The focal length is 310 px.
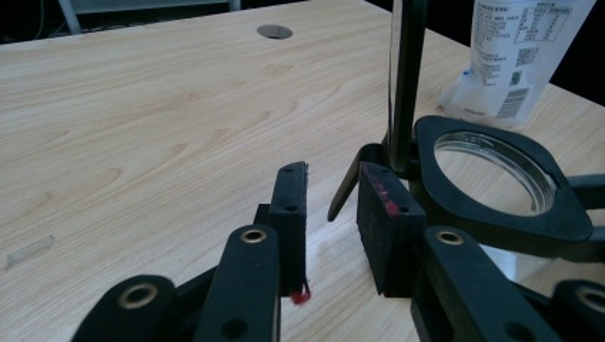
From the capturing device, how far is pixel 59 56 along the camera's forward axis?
1.040 feet

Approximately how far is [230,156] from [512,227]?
0.630 ft

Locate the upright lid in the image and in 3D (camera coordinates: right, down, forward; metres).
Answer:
(404, 79), at (0.033, -0.030, 0.102)

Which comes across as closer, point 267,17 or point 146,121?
point 146,121

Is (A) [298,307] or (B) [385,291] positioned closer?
(B) [385,291]

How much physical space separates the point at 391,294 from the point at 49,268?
186 millimetres

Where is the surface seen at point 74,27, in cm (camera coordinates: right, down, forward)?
(-94.7, -59.8, 127.6)

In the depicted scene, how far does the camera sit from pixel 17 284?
161 millimetres

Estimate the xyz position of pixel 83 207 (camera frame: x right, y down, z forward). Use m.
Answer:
(-0.141, 0.023, 0.198)

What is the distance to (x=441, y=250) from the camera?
65mm

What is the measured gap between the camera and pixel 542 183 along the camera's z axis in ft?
0.490

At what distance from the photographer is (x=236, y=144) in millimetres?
257

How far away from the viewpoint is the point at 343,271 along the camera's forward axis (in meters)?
0.189

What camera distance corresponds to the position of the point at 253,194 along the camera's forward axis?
0.223m

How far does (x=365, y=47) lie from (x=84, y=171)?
36.5cm

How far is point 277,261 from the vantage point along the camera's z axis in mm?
63

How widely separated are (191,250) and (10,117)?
19.9 centimetres
